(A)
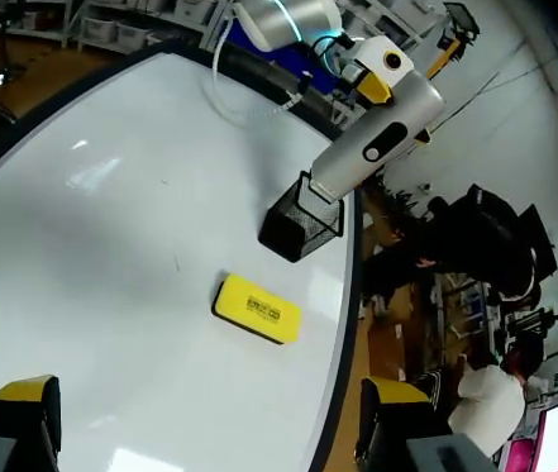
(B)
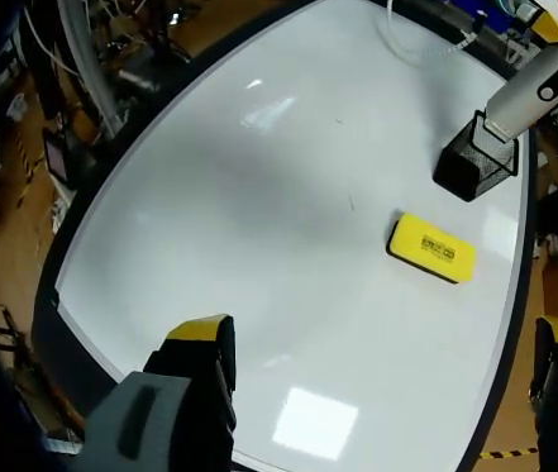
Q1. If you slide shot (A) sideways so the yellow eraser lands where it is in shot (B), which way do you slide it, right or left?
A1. Right.

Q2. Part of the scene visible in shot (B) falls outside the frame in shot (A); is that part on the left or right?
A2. Left.

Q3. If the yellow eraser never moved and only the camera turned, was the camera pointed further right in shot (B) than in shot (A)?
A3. No.

